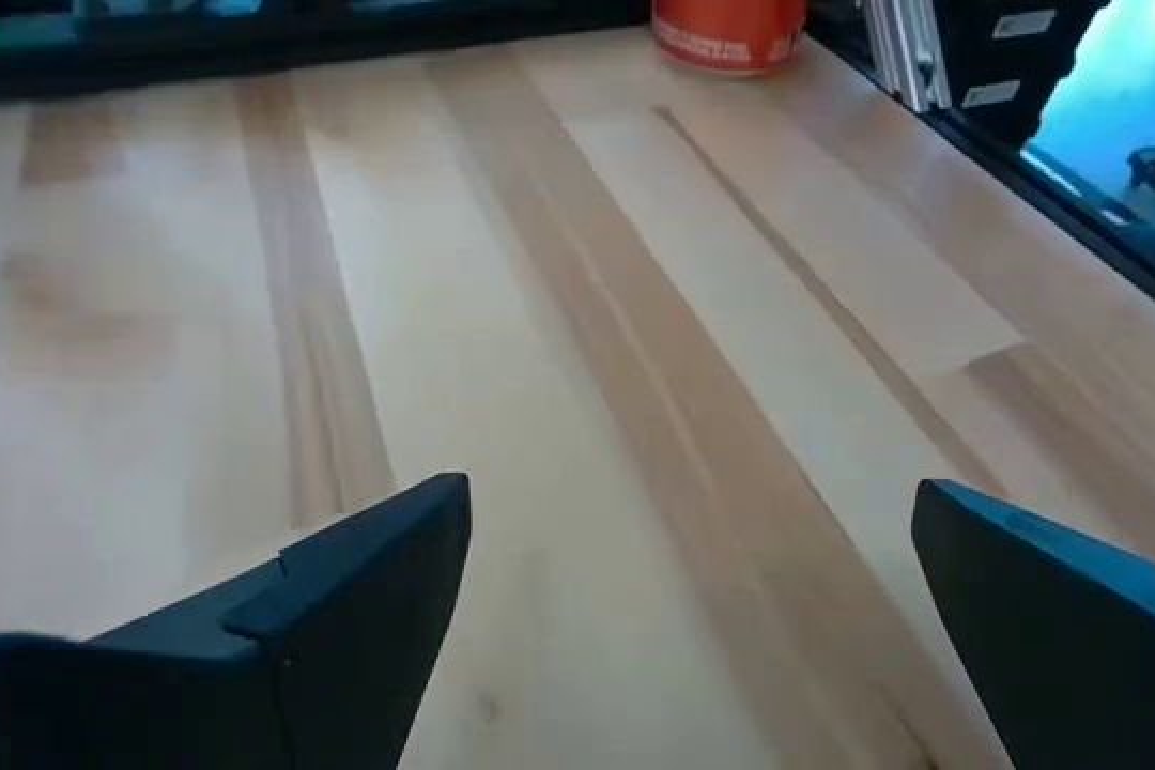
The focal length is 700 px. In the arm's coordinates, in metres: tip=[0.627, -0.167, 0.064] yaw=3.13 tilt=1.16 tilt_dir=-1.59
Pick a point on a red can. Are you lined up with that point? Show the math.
Red can: pixel (734, 35)
Going straight down, the gripper lands at: (683, 632)
Gap right in the picture ~ 0.029 m
Gap up in the picture ~ 0.230 m
Picture right, in the arm's axes = (cos(yaw), sin(yaw)) = (cos(3.13), sin(3.13)) = (-1.000, 0.012)
Picture up, in the arm's axes = (-sin(yaw), cos(yaw)) = (-0.012, -1.000)
Move = gap right * picture right + gap up * picture up = 0.029 * (-1.000, 0.012) + 0.230 * (-0.012, -1.000) = (-0.032, -0.230) m
Target = tip + move = (0.627, -0.167) + (-0.032, -0.230) = (0.595, -0.397) m
Length of the move = sqrt((-0.032)**2 + (-0.230)**2) = 0.232 m
Lined up (within 0.02 m)? 0.232 >= 0.02, so no
